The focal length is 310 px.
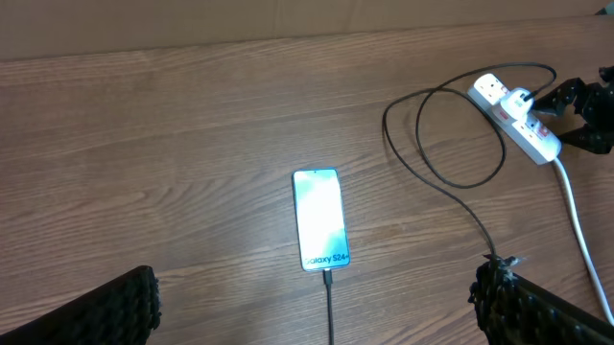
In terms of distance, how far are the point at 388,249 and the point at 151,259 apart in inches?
14.14

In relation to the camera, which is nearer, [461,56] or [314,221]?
[314,221]

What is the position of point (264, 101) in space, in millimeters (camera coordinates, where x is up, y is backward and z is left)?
(126, -547, 77)

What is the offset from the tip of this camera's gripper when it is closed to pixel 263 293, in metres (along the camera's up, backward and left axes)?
(-0.143, -0.359, 0.065)

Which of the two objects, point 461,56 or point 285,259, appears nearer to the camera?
point 285,259

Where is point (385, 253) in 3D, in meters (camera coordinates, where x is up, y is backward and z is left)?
(-0.130, -0.503, -0.124)

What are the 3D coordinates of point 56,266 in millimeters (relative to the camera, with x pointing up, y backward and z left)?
(-127, -419, 342)

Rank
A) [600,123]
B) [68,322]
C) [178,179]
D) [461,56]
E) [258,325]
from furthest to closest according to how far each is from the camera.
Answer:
[461,56] → [600,123] → [178,179] → [258,325] → [68,322]

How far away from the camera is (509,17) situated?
69.9cm

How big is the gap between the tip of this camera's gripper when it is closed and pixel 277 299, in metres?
0.393

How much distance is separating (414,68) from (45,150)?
0.653 meters

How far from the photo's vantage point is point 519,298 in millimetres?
73

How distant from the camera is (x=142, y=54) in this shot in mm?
534

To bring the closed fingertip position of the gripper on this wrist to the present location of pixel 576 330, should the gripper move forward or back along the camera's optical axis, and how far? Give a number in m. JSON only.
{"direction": "back", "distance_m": 0.036}

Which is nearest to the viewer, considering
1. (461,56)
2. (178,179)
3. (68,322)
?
(68,322)

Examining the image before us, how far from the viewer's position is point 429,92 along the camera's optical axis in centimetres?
61.2

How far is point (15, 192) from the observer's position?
0.438 m

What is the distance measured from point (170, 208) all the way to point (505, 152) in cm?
61.0

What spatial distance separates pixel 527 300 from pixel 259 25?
22.81 inches

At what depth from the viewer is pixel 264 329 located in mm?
441

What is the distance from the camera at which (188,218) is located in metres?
0.468

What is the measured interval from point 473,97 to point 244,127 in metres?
0.453

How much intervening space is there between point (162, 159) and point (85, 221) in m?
0.136

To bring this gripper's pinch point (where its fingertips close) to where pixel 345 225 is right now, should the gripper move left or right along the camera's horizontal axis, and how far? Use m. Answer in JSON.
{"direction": "right", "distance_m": 0.061}

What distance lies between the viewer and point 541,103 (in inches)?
22.41

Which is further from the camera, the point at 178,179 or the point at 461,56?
the point at 461,56

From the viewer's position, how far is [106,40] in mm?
504
